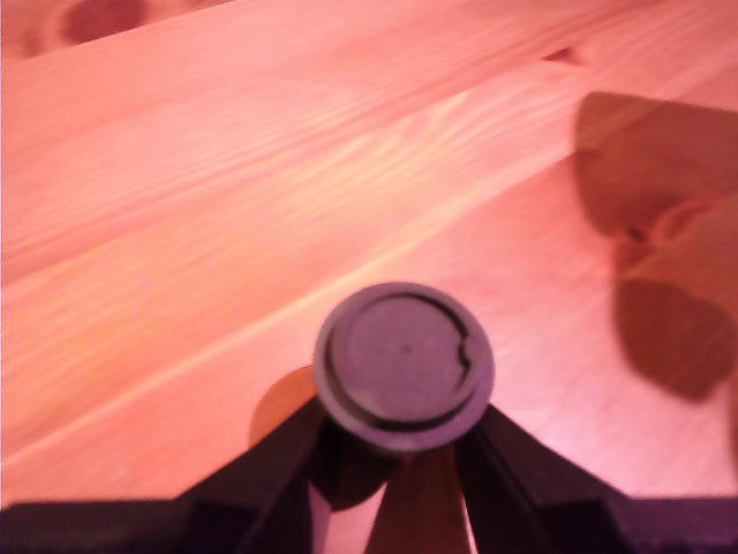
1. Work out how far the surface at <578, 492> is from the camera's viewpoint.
0.079 meters
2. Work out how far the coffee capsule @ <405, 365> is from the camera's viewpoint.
0.102 meters
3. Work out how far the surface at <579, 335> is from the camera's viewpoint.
0.160 meters
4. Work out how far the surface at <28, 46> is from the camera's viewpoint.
0.198 meters
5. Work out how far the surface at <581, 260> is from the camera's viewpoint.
0.175 meters
